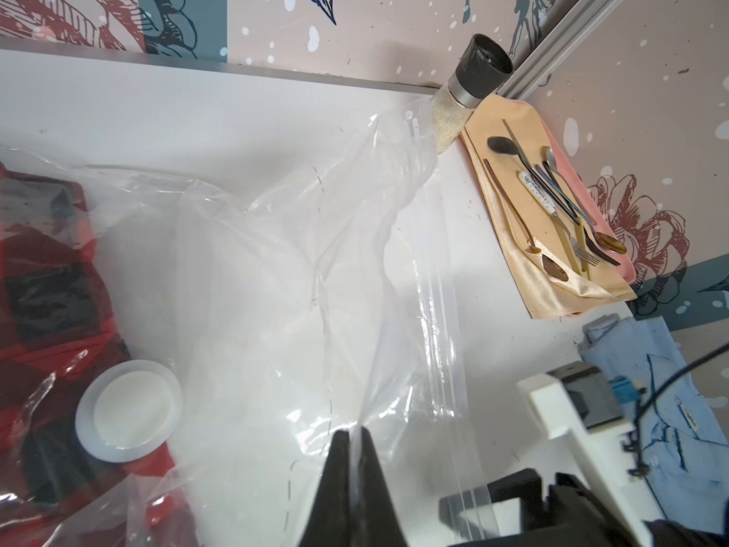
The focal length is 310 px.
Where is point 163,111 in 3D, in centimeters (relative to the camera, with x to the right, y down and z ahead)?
(-19.4, -14.6, 28.1)

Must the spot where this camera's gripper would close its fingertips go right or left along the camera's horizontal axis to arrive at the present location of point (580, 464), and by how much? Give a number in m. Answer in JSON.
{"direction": "right", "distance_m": 0.130}

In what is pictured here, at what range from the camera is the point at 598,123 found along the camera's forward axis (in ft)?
1.897

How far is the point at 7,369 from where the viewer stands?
0.528 feet

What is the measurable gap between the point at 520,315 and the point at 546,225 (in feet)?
0.604

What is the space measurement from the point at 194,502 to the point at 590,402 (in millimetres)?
248

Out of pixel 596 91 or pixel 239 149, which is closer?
pixel 239 149

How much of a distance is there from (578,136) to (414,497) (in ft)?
2.163

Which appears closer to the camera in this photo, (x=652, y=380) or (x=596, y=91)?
(x=652, y=380)

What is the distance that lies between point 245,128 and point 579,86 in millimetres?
621

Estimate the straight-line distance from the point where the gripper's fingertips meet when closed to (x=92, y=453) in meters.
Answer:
0.165

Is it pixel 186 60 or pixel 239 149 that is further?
pixel 186 60

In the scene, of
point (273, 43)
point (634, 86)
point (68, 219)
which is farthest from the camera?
point (634, 86)

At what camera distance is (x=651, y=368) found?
0.472 meters

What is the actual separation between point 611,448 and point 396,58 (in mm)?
531

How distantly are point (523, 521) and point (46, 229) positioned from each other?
38.9 cm

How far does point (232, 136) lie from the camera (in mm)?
305

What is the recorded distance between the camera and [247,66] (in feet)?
1.256

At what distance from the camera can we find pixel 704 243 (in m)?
0.506

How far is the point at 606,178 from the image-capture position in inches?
23.10

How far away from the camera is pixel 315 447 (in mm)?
238

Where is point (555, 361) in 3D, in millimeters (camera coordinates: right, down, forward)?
(244, 106, 410)

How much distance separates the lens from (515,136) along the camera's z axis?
57.8 cm

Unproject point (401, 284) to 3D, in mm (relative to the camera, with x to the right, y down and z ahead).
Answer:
(39, 11, 339)

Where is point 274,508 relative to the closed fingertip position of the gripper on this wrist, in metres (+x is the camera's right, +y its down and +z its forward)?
(-0.058, 0.104, 0.117)

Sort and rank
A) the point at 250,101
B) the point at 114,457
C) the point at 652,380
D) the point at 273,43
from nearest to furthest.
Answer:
the point at 114,457, the point at 250,101, the point at 273,43, the point at 652,380

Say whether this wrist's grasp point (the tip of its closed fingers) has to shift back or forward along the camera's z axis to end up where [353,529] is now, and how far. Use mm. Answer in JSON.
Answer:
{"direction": "back", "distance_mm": 31}
